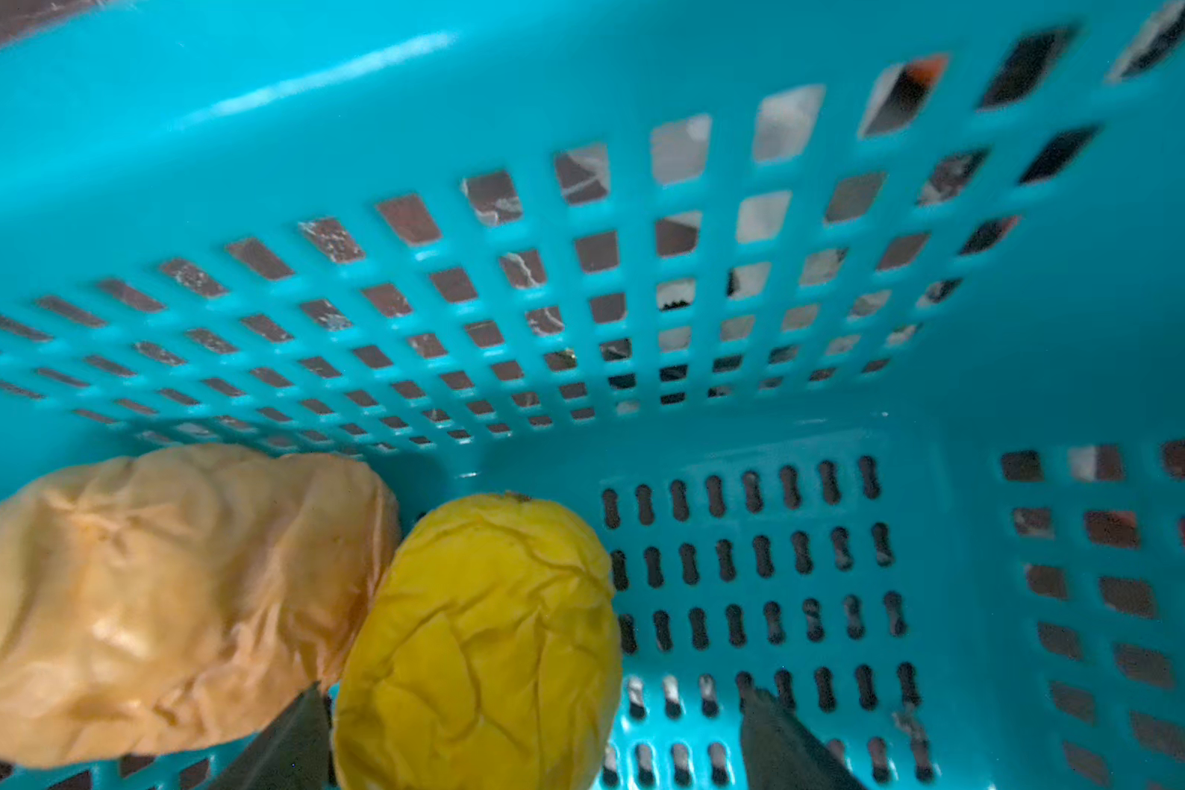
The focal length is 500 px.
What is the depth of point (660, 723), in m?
0.129
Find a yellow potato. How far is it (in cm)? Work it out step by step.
Location: (484, 670)
Edges: (340, 688), (621, 688)
Size in the image = 621 − 340 = 281 px
Real size ≈ 5.6 cm
Distance = focal length × real size / size in the image = 500 × 5.6 / 281 = 10.0 cm
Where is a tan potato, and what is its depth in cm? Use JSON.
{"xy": [136, 600], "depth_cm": 8.4}
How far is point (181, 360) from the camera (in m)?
0.089
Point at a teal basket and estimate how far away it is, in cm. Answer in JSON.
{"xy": [524, 104], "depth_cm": 4.7}
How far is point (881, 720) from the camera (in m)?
0.118
